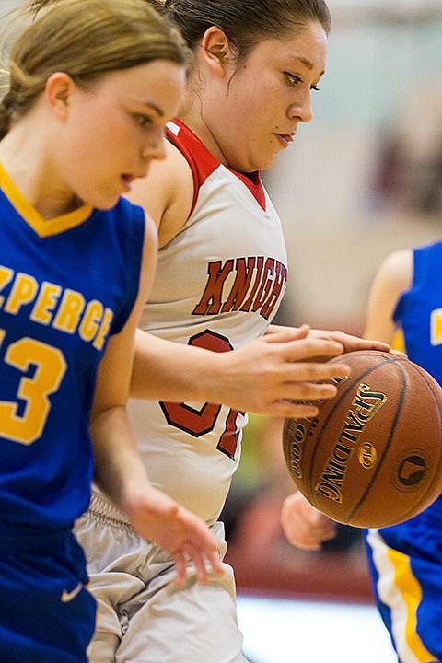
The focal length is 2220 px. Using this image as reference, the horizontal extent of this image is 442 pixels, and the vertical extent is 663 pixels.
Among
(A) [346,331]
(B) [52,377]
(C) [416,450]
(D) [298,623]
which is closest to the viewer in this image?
(B) [52,377]

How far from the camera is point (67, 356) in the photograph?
395cm

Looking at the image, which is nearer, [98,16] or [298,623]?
[98,16]

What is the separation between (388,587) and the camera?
645cm

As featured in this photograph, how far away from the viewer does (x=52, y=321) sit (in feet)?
12.8

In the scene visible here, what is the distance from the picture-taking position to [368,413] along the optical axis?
5.29 m

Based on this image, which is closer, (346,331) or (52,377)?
(52,377)

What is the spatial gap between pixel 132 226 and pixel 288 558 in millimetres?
9978

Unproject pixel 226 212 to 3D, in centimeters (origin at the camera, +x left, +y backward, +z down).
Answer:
(-1, -569, -31)

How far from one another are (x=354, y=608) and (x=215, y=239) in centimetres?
814

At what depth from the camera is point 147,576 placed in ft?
17.7

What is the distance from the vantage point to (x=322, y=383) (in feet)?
17.1

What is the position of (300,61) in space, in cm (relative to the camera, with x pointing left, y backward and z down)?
(-20, -564, -69)

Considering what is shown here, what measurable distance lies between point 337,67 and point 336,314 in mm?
1686

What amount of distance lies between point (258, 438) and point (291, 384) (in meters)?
9.81

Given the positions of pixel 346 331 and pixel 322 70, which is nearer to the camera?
pixel 322 70

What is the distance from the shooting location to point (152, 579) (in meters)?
5.43

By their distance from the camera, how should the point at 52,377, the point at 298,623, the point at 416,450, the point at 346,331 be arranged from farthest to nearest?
the point at 346,331
the point at 298,623
the point at 416,450
the point at 52,377

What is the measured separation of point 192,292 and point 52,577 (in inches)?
65.6

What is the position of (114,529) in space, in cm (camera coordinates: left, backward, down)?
(26, -545, 49)

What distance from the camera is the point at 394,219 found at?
1484 cm

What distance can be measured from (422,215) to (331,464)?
9.70 metres

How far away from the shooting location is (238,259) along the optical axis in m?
5.61
